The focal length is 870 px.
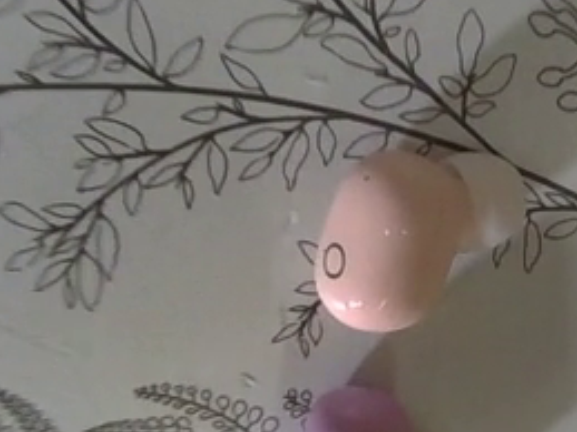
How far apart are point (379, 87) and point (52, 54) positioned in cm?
3.7

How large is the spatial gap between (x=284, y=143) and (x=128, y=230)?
21 millimetres

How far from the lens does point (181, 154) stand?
10.6cm

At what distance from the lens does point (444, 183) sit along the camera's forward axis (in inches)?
3.88

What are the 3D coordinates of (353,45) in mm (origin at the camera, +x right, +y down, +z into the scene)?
(8, -20, 103)

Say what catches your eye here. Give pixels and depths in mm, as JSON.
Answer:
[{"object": "pink earbud", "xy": [388, 239], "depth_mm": 96}]

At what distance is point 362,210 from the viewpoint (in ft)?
0.32

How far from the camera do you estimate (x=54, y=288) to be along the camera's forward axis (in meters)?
0.11

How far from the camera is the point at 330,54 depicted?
4.08 inches

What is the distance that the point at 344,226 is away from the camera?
0.327 ft

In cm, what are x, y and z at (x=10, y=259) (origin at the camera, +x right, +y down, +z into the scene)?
(-3.2, 0.5, 10.8)

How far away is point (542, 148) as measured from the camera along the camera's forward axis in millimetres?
108

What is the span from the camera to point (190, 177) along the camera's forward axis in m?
0.11

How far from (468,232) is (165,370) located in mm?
42
